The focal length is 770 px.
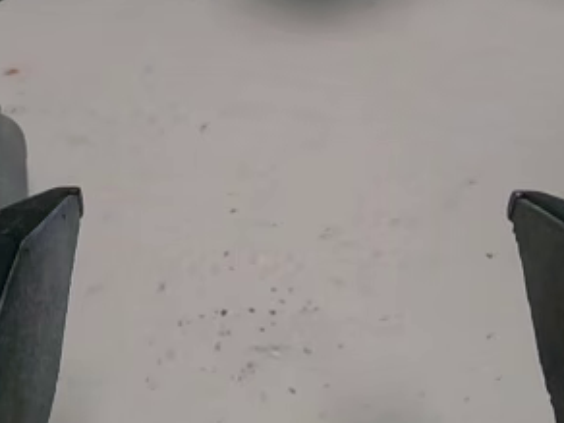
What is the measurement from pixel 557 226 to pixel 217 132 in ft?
0.560

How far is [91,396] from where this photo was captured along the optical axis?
0.600 ft

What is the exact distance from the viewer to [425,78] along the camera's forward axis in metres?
0.291

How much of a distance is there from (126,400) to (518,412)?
90 mm

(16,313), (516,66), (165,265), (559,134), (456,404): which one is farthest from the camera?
(516,66)

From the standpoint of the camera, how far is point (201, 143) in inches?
10.22

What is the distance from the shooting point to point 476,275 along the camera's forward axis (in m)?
0.214

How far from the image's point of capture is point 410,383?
18.7 cm

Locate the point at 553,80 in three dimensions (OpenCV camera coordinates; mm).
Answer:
(102, -50, 288)

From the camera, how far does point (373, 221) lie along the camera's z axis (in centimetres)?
23.0

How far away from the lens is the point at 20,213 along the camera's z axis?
106 mm

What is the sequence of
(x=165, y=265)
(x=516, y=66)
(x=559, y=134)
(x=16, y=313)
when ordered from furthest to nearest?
(x=516, y=66)
(x=559, y=134)
(x=165, y=265)
(x=16, y=313)

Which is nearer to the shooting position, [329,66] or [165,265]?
[165,265]

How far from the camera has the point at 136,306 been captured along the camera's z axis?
20.4 centimetres

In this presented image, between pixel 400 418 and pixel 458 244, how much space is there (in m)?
0.062

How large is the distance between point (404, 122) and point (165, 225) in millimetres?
95

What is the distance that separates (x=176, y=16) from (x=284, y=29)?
0.166 feet

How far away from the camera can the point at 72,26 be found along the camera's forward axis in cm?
32.5

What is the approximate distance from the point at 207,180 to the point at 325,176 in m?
0.038

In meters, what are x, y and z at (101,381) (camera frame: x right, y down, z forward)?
(-0.044, 0.041, 0.186)

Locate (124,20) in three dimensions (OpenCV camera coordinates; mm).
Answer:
(-70, -86, 329)

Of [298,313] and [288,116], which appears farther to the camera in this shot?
[288,116]

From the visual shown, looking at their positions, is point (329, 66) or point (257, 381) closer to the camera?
point (257, 381)
